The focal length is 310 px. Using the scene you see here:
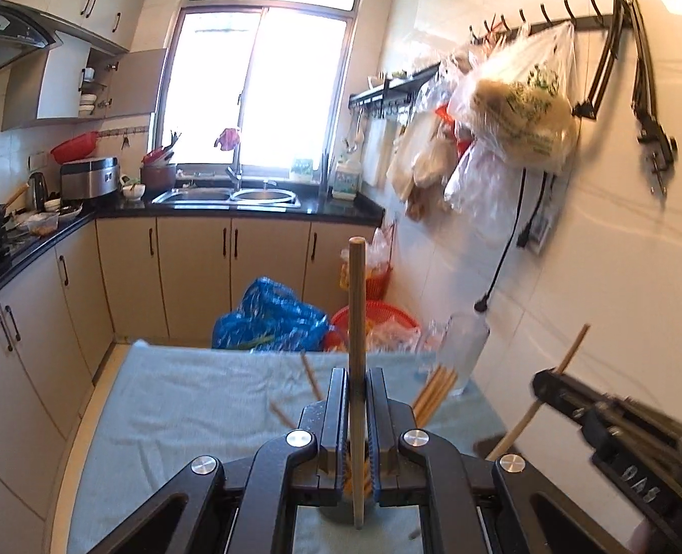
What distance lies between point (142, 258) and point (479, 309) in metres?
1.429

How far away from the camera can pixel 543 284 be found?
559 mm

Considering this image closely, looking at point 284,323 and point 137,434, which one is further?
point 284,323

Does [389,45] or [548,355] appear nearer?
[548,355]

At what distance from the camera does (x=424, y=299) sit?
41.54 inches

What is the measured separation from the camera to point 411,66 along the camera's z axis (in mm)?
869

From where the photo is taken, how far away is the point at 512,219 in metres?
0.631

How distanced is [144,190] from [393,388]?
152.9cm

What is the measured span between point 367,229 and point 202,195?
0.873m

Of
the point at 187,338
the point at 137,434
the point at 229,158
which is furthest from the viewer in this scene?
the point at 229,158

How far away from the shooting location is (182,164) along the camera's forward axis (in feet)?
5.502

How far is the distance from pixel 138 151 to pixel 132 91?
0.407m

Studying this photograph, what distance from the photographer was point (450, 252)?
913 mm

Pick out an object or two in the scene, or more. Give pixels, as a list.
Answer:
- wooden chopstick [357,324]

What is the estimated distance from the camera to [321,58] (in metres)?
1.608

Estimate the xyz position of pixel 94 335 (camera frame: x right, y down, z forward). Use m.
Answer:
(-1.224, 0.260, 1.145)

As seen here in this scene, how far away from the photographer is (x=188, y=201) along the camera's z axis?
1357 mm

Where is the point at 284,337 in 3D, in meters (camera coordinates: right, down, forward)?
(-0.141, 0.148, 0.746)
